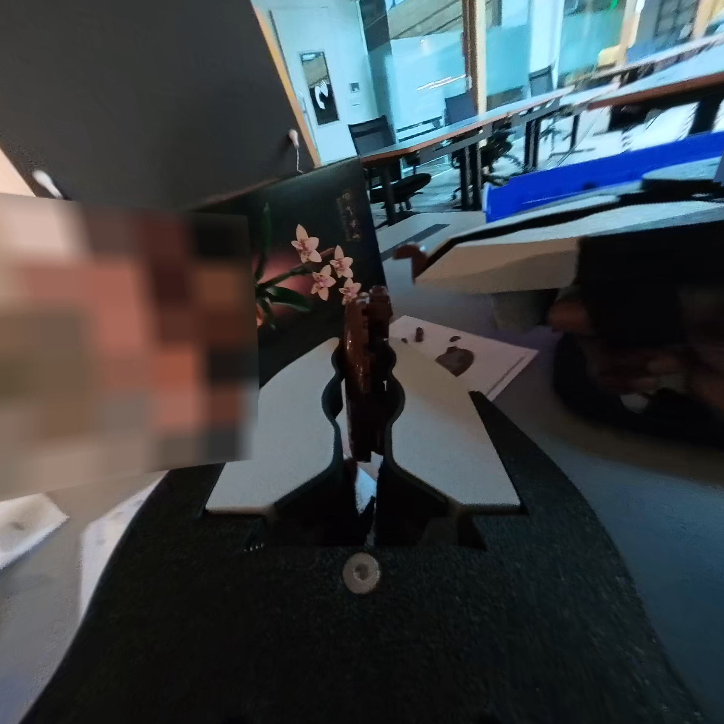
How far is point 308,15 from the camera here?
12.927 ft

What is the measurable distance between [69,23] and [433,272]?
0.416m

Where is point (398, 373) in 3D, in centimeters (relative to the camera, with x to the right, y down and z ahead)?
(1.2, 0.4, 10.3)

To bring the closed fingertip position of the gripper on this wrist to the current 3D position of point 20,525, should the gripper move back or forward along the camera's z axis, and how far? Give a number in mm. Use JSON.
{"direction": "forward", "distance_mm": 124}

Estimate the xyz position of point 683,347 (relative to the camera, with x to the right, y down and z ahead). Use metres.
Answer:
(0.127, -0.006, 0.120)

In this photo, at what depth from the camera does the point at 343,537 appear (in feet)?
0.631

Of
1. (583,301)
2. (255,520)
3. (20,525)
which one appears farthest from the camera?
(20,525)

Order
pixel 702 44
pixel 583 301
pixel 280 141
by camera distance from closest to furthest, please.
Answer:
pixel 583 301 < pixel 280 141 < pixel 702 44

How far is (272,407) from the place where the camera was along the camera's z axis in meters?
0.090

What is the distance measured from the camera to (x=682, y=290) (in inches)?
3.76

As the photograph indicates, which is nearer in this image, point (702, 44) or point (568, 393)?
point (568, 393)

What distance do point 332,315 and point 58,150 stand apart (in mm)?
288

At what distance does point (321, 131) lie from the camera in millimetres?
4548

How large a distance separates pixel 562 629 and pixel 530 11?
22.057ft

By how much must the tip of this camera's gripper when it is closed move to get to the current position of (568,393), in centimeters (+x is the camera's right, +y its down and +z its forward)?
(16.0, 3.3, 9.1)

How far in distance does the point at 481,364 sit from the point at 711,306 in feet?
0.651

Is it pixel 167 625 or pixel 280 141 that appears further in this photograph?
pixel 280 141

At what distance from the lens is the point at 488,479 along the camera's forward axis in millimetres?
68

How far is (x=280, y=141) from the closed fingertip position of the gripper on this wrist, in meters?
0.365

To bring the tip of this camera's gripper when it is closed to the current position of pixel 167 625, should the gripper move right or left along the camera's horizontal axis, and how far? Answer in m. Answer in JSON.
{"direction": "left", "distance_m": 0.029}

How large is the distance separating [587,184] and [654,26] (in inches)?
250.95

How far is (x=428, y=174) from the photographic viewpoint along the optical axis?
278.9 cm

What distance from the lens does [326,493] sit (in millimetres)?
71

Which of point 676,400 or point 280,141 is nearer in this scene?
point 676,400

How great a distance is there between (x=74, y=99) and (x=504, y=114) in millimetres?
3126

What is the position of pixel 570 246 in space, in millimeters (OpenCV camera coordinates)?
(66, -36, 96)

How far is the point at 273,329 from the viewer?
31.4 centimetres
